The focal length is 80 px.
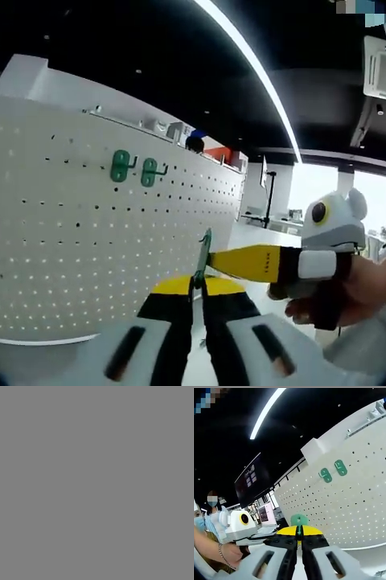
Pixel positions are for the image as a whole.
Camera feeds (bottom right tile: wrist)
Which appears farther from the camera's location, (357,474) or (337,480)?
(337,480)

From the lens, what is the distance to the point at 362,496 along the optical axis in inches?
6.29

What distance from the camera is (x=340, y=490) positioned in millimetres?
208

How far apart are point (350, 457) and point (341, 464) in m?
0.034

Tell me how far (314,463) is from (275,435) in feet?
8.413

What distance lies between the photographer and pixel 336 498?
0.222 metres

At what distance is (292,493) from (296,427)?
2.554m

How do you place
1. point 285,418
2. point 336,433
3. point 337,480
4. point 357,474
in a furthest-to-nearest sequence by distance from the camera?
1. point 336,433
2. point 285,418
3. point 337,480
4. point 357,474

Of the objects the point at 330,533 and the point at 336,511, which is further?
the point at 330,533

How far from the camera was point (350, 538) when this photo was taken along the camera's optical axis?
195mm

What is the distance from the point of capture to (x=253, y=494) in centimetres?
74.8

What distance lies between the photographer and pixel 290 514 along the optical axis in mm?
422

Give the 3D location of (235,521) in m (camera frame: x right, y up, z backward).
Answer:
(-0.097, -0.064, -0.114)

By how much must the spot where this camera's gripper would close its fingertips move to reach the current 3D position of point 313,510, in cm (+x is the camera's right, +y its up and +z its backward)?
(6.4, -4.2, -17.5)

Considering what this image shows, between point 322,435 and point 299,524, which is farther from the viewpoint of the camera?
point 322,435

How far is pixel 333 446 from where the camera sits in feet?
7.494

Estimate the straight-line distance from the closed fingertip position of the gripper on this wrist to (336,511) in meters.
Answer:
0.163

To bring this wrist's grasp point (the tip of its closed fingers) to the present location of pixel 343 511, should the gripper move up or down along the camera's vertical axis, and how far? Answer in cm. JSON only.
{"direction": "down", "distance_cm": 2.3}

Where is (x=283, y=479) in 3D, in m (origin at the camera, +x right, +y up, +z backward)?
(-0.394, 0.275, -5.045)

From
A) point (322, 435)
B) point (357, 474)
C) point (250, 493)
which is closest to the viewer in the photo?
point (357, 474)

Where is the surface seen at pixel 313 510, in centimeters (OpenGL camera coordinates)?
(8.6, -10.1, -30.1)

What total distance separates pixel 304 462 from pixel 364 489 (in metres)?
3.694

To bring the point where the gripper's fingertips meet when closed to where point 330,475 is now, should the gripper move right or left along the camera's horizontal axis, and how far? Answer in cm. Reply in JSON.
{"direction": "right", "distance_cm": 9.2}

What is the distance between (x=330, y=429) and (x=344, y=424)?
1.845 feet

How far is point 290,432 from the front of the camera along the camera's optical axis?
7.647 feet

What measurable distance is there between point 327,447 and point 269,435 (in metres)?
1.911

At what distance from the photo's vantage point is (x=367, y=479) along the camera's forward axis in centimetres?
14.2
